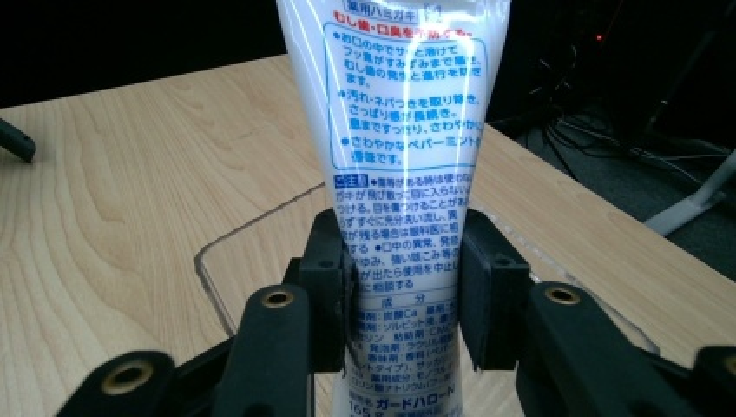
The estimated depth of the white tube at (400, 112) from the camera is 3 inches.
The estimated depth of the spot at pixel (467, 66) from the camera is 3 inches.
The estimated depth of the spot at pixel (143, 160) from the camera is 13 inches.
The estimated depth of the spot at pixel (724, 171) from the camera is 48 inches.
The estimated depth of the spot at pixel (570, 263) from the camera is 11 inches.
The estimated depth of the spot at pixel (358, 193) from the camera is 3 inches.
